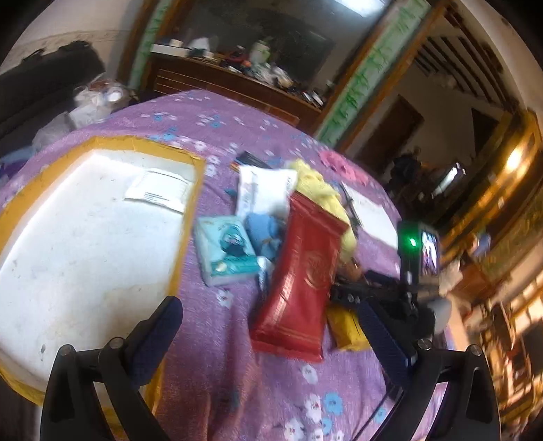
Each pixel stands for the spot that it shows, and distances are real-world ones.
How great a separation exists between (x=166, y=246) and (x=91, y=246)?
80 millimetres

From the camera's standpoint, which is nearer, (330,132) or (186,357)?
(186,357)

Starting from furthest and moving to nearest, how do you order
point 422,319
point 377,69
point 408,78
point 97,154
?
point 408,78, point 377,69, point 97,154, point 422,319

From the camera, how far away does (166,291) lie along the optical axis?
0.16 m

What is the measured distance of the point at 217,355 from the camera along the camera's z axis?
0.468ft

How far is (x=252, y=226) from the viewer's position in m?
0.25

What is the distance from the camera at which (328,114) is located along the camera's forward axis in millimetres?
1206

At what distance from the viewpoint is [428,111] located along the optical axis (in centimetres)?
312.0

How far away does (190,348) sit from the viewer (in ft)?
0.45

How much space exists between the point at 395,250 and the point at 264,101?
3.565 feet

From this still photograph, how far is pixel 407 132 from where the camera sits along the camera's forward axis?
3.61m

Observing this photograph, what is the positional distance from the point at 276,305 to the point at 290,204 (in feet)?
0.36

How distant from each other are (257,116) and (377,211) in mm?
487

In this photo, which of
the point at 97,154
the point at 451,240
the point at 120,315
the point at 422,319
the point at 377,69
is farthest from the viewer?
the point at 451,240

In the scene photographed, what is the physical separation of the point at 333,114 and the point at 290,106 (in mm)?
351

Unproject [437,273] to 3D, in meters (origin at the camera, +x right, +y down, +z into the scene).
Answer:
(0.197, 0.059, 0.191)

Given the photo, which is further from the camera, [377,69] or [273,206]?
[377,69]

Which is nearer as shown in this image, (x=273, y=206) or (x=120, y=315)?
(x=120, y=315)

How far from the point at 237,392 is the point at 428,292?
0.20 m

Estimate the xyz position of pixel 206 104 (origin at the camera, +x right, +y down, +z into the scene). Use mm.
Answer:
(-195, -356, 562)

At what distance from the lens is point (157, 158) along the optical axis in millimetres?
251

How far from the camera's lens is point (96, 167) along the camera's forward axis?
0.21 meters

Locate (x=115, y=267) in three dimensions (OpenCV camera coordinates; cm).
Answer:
(-13.7, 3.9, 14.9)
